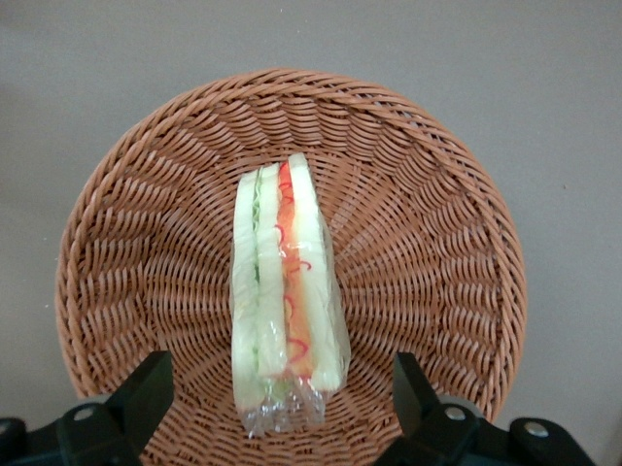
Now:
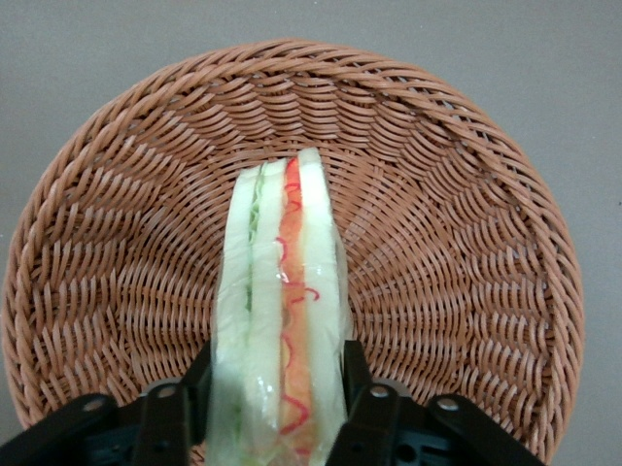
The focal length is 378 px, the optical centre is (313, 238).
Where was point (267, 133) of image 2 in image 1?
[263, 142]
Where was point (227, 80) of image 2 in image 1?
[228, 102]
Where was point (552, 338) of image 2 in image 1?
[501, 299]
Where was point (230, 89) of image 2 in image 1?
[231, 110]
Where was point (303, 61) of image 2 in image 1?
[288, 85]
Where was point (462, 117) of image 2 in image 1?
[418, 123]
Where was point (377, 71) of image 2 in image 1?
[348, 90]
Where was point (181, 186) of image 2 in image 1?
[193, 190]
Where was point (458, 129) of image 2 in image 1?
[414, 133]
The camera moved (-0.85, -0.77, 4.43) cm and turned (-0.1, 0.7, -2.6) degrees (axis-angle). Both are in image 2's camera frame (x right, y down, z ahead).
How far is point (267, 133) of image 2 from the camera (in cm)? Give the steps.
Same point in image 1: (263, 142)
Lens distortion: small
Corrected for the turn = (263, 142) rotated by (0.1, -0.7, 2.6) degrees = (263, 139)
Disparity in y = 139 - 133 = 6 px, too small to triangulate
Estimated depth ≈ 21.7 cm
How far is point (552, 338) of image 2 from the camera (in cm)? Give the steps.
Same point in image 1: (501, 299)
Lens distortion: small
Corrected for the turn = (501, 299) rotated by (0.1, -0.7, 2.6) degrees = (492, 306)
Disparity in x = 492 - 552 = -60 px
Pixels from centre = 492 - 313 = 179 px
Depth = (focal length × move right - pixels from centre × move ahead) / disparity = (378 × (-0.85) - 179 × 4.43) / (-60) = (-321.3 - 792.97) / (-60) = -1114.27 / (-60) = 18.6 cm
